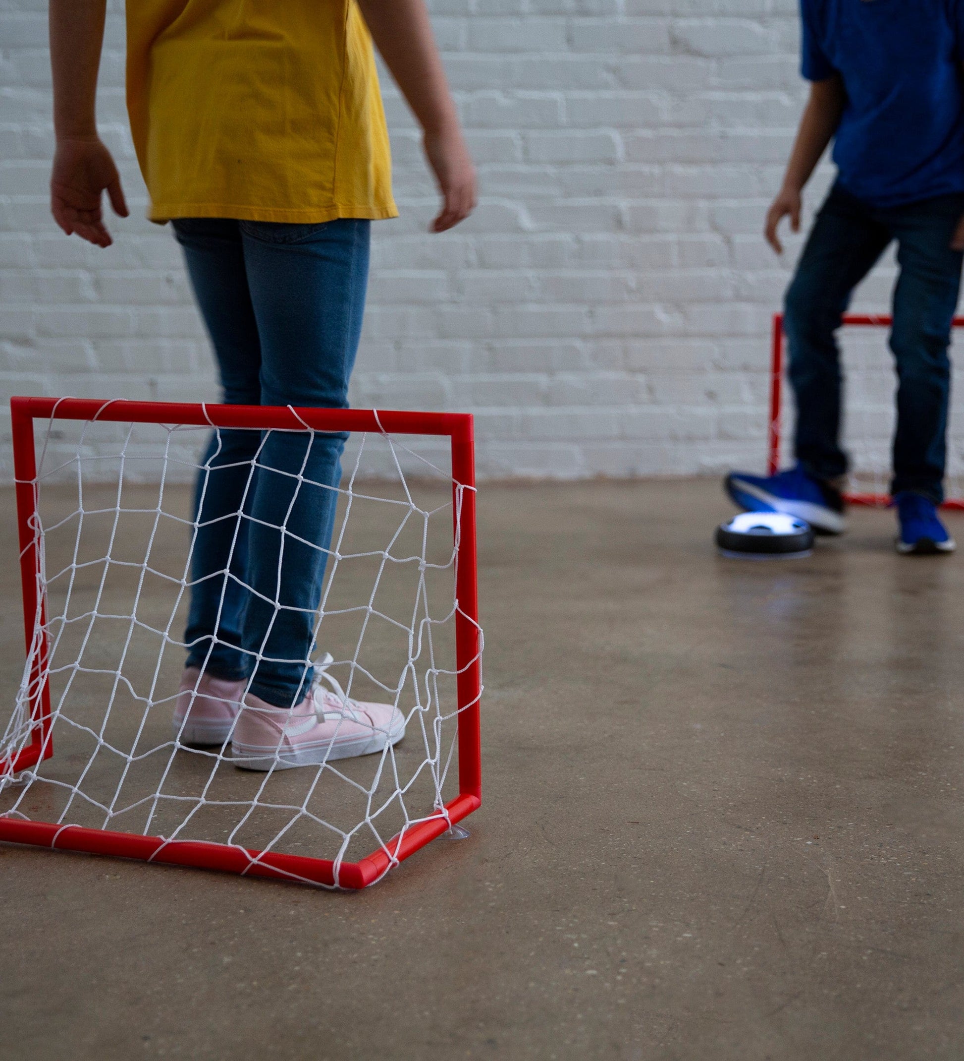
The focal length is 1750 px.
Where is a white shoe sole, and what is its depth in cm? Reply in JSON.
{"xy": [314, 750], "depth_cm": 207.0}
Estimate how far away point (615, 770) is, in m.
2.052
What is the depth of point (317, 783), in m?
2.037
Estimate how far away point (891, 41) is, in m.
3.059
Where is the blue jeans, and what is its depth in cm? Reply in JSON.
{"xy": [258, 473], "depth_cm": 210.8}
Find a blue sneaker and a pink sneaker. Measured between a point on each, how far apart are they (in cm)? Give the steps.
Blue sneaker: at (789, 498), depth ~ 338.4 cm
Pink sneaker: at (312, 728), depth ~ 207.3 cm
Difference across the image ~ 84.8 cm
Depth difference = 338.4 - 207.3 = 131.1 cm
Total distance = sqrt(difference across the image**2 + depth difference**2) = sqrt(84.8**2 + 131.1**2) = 156.1 cm
